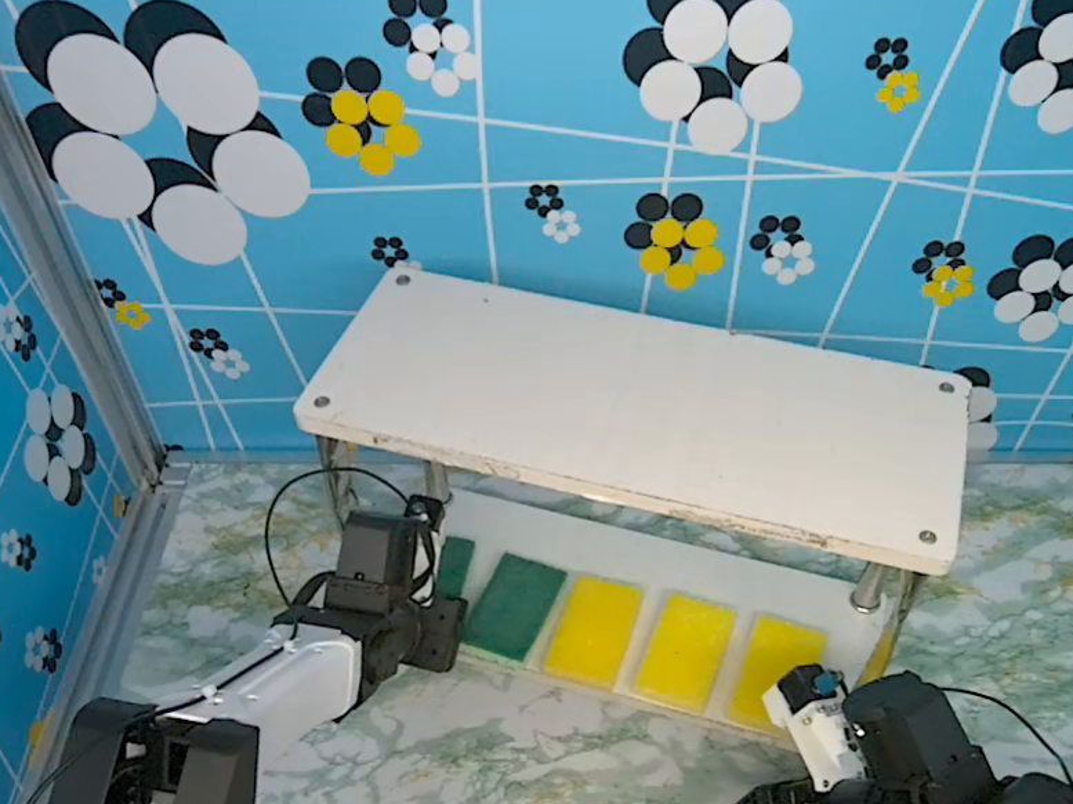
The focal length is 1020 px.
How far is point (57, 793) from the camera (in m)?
0.503
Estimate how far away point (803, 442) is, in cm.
76.0
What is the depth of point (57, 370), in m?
1.072
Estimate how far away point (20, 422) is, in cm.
101.3
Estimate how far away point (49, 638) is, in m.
1.062
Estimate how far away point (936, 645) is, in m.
1.058
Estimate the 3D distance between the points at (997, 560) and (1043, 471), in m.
0.163
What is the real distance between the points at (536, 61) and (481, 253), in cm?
20.7
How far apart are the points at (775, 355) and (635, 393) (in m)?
0.124
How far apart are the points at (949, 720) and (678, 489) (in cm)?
23.8
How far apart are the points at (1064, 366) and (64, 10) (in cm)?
107.3
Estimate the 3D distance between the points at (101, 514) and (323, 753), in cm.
43.5
